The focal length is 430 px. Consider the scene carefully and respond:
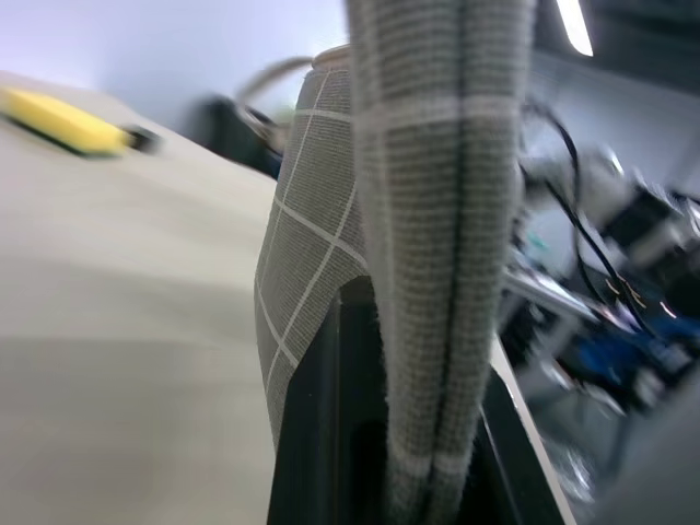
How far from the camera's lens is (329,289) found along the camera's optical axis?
0.110 meters

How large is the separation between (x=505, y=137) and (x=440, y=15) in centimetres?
1.5

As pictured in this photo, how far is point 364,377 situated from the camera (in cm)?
6.3

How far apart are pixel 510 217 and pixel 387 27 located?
0.087 feet

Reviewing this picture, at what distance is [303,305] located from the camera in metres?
0.118

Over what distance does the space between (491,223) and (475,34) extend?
0.021m

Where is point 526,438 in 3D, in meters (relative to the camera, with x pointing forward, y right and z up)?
(0.063, 0.026, -0.026)

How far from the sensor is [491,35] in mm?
47

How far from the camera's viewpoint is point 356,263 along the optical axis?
0.105 m

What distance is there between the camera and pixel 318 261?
0.116 metres

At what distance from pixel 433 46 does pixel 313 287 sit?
0.077m

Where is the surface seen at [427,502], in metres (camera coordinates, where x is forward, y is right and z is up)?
(0.058, 0.011, -0.032)

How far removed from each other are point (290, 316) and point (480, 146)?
0.084 meters

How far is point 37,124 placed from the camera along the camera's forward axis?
427 mm

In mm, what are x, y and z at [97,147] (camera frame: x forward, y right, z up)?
(442, -259, 121)

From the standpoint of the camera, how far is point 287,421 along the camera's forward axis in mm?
63

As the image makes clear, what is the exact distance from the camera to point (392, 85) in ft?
0.165

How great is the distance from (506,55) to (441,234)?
2.1cm
